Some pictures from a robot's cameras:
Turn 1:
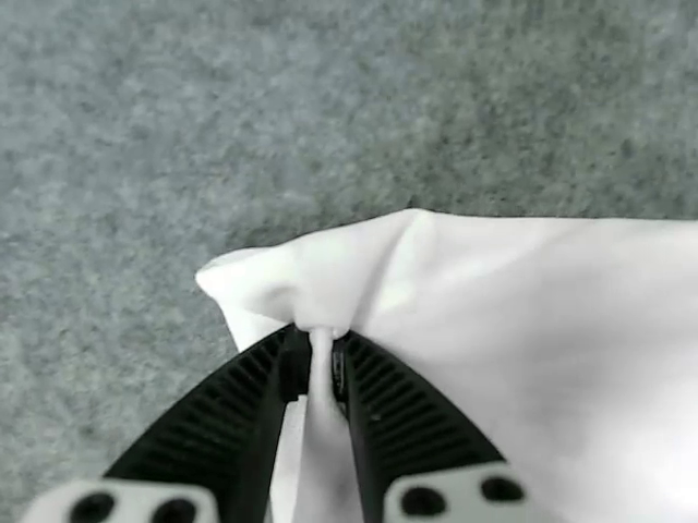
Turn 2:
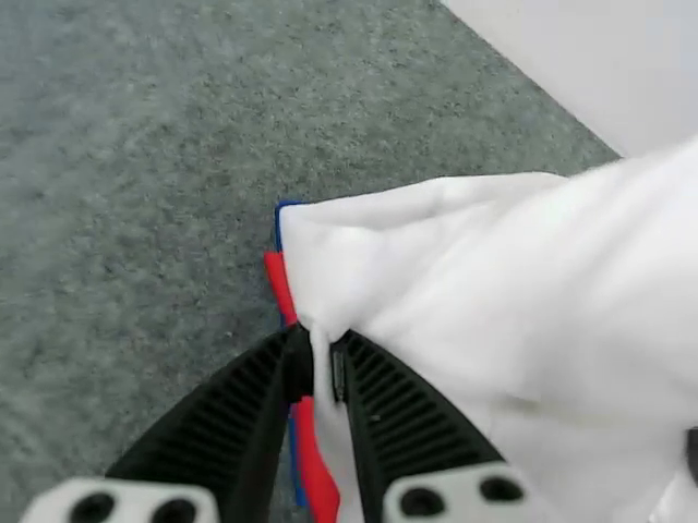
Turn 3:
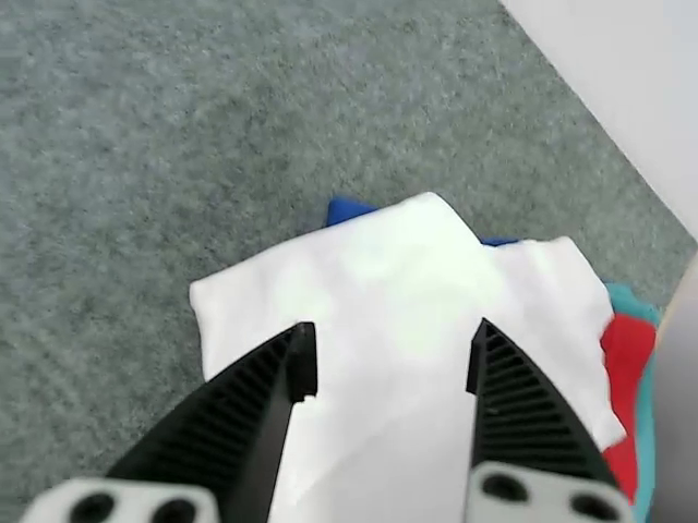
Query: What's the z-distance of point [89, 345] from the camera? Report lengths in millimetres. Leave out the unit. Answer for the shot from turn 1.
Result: 119
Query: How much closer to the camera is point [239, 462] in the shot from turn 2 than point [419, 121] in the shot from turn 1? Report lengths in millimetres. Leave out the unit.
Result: 30
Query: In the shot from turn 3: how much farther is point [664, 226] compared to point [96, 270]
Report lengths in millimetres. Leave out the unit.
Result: 132
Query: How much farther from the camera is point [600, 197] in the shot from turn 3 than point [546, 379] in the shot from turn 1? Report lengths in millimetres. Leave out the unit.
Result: 233
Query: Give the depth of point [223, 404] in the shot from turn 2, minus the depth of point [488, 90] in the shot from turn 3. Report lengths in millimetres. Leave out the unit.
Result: -256
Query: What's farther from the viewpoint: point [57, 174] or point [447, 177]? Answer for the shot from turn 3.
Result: point [447, 177]
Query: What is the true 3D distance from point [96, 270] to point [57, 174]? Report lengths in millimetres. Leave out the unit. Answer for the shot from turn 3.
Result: 54
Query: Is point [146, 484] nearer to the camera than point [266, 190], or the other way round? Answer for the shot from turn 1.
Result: point [146, 484]
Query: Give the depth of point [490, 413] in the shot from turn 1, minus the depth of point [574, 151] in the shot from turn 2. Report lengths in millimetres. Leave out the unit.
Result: -213
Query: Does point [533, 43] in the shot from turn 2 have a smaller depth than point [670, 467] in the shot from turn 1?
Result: no
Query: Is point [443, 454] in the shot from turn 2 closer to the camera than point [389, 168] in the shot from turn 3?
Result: yes
